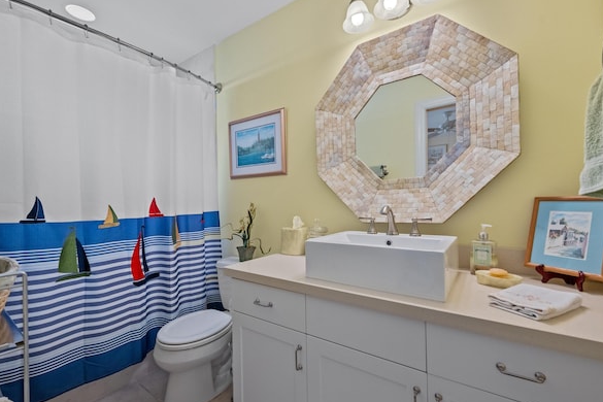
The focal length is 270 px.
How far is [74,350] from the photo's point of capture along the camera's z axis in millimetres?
1504

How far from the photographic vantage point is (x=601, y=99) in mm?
730

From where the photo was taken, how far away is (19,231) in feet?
4.34

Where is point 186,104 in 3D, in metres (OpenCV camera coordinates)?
(-0.88, -0.74, 2.05)

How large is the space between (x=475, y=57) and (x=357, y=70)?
576 mm

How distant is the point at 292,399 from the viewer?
1.12 metres

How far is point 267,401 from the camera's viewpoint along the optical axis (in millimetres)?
1208

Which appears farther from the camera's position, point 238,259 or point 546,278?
point 238,259

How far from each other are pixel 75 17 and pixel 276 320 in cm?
244

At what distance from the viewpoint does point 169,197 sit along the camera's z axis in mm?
1934

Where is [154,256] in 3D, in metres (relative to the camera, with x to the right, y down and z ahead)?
(-1.00, 0.38, 1.86)

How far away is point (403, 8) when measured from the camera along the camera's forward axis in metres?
1.24

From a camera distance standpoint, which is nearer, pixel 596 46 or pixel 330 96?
pixel 596 46

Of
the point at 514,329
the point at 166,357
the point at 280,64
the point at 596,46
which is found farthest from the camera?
the point at 280,64

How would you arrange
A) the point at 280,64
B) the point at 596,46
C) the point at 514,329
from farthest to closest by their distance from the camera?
the point at 280,64 → the point at 596,46 → the point at 514,329

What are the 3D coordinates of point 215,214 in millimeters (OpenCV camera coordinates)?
(-705, 115, 2232)

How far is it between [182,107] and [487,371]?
7.38ft

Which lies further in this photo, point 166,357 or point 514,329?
point 166,357

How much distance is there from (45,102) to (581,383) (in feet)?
7.59

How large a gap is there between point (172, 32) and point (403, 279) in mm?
2398

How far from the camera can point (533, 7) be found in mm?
1053

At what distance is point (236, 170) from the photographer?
215 cm

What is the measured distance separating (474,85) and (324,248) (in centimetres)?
99
